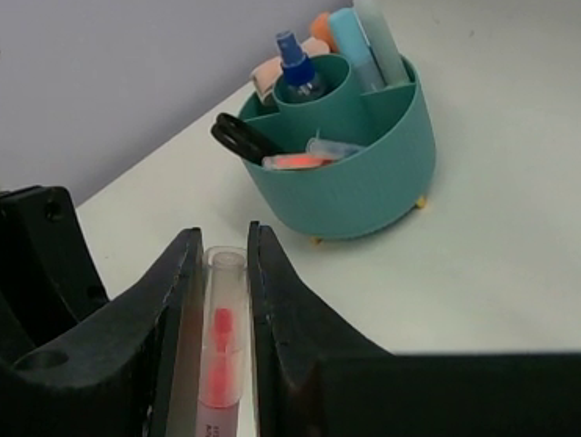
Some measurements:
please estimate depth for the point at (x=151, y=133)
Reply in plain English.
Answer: Around 70.2 cm.
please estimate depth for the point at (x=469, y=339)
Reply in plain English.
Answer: Around 40.5 cm.
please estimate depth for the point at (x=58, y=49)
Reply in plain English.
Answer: Around 60.3 cm.
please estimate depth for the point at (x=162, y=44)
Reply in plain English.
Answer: Around 65.9 cm.
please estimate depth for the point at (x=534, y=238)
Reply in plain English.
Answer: Around 43.7 cm.
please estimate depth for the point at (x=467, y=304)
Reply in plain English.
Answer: Around 42.2 cm.
